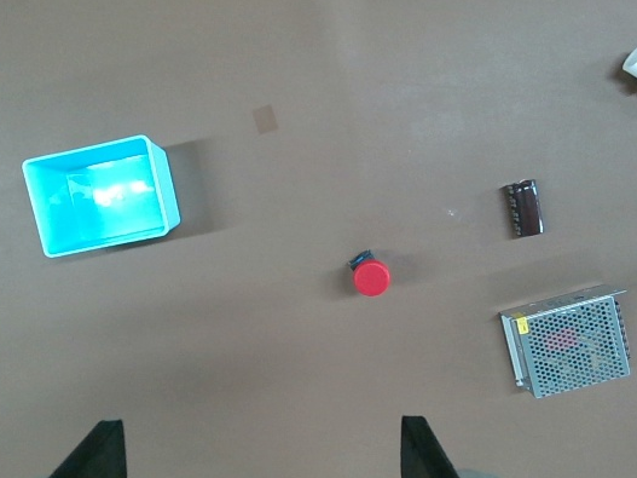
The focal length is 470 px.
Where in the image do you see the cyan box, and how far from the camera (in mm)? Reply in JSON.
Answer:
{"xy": [99, 196], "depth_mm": 562}

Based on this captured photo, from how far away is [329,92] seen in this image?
55.0 cm

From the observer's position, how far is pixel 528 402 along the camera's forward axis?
1.919 ft

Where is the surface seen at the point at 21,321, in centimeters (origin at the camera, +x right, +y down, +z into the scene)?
(-38.3, 10.6, 57.8)

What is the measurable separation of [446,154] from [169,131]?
0.328 meters

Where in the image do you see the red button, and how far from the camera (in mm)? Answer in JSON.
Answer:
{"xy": [372, 276], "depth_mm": 496}

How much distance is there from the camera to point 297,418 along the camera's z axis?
0.589 metres

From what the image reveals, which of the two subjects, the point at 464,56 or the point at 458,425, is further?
the point at 458,425

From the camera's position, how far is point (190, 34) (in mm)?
544

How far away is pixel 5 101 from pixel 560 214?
0.679 metres

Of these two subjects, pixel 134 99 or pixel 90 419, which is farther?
pixel 90 419

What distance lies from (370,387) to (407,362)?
57 mm

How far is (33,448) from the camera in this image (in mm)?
594

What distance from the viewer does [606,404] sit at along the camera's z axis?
58.4 cm

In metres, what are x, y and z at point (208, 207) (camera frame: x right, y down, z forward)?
(-0.133, -0.038, 0.563)

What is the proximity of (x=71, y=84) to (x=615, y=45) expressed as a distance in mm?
630

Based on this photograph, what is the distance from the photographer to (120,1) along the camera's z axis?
1.775 ft

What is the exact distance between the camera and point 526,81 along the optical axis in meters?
0.549
